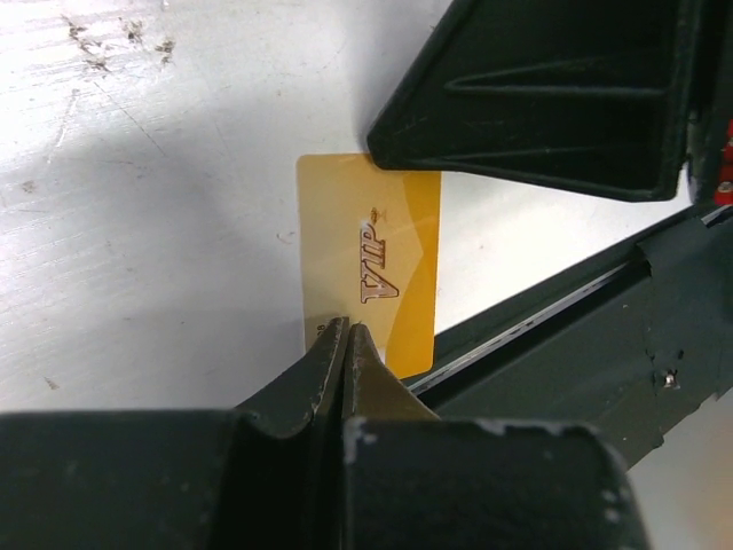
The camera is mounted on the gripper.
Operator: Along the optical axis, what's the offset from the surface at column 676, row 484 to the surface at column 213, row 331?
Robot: -197 millimeters
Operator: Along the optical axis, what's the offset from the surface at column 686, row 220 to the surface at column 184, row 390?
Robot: -114 millimeters
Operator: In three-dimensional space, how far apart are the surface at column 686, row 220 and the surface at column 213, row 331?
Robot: 258 millimeters
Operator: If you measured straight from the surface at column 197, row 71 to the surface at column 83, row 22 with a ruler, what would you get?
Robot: 26 millimeters
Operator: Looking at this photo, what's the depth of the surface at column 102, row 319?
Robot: 120 millimeters
